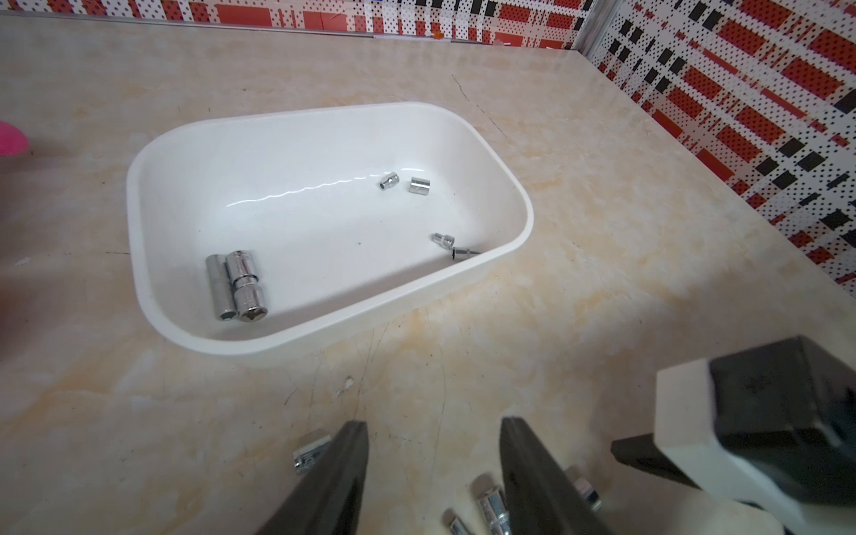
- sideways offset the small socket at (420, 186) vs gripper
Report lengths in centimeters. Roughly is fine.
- Left: 1 cm.
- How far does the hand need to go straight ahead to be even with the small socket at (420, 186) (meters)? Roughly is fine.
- 0.24 m.
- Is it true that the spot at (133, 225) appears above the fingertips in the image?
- Yes.
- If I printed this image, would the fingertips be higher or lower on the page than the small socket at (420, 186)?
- Lower.
